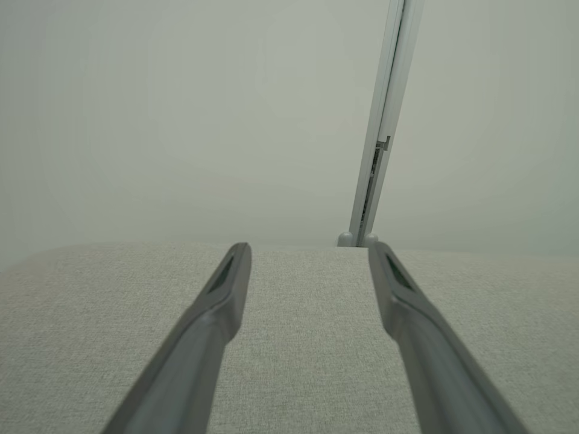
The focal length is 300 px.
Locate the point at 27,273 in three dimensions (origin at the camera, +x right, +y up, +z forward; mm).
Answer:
(-307, -66, 358)

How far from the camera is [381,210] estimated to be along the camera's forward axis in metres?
0.778

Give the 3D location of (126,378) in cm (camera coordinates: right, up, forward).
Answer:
(-12.2, -12.2, 22.2)

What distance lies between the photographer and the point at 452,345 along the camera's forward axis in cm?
6.2

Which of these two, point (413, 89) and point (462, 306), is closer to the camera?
point (462, 306)

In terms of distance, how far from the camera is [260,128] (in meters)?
0.691

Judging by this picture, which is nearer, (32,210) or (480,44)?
(480,44)

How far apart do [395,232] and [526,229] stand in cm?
42.1

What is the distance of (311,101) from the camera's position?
67.5cm

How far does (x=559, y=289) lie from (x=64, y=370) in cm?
58.6

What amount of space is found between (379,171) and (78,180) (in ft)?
2.364

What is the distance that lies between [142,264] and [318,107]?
1.640ft

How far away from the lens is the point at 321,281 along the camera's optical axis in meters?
0.351

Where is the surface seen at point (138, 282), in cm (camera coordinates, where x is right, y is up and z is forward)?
(-16.9, -7.4, 33.9)

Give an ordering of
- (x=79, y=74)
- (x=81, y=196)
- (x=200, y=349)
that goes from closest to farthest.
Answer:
(x=200, y=349) < (x=79, y=74) < (x=81, y=196)

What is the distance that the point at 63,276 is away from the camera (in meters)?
0.351

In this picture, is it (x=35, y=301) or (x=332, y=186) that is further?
(x=332, y=186)

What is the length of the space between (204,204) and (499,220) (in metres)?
0.829

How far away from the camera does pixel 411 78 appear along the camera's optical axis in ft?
2.170

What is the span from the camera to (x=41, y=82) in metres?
0.637

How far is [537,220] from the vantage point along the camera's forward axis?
808mm

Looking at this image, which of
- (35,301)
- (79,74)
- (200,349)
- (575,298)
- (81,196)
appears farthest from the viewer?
(81,196)

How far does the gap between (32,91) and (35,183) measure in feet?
0.674
